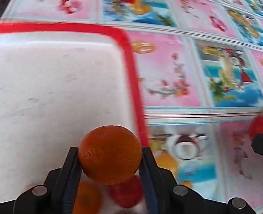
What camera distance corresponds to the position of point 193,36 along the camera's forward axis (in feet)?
1.03

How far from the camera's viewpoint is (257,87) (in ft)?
0.98

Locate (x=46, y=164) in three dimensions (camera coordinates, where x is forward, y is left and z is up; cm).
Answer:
(17.1, 7.9, -5.5)

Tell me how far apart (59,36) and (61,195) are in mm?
212

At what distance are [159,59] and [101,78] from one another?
0.09 metres

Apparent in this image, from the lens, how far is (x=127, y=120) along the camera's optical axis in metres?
0.22

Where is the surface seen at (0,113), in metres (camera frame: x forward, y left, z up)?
(0.176, 0.137, -0.008)

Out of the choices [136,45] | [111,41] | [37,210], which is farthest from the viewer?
[136,45]

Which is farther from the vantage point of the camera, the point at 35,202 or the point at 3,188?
the point at 3,188

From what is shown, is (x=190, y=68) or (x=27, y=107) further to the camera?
(x=190, y=68)

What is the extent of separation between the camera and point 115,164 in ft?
0.32

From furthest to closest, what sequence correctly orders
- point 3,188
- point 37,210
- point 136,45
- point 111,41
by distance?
point 136,45 > point 111,41 > point 3,188 > point 37,210

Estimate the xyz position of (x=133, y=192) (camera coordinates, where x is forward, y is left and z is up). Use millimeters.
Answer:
(161, -3, -74)

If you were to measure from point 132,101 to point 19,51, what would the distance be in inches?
6.04

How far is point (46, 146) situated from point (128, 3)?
278 millimetres

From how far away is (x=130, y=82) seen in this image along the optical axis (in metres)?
0.23

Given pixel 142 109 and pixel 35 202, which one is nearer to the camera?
pixel 35 202

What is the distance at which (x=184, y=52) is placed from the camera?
29.1cm

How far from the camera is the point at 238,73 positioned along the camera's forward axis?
11.83 inches

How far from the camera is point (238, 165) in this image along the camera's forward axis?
22.4 cm

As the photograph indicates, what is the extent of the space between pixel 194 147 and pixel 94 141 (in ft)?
0.51

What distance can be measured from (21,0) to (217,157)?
377 millimetres

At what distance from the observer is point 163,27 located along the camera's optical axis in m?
0.31
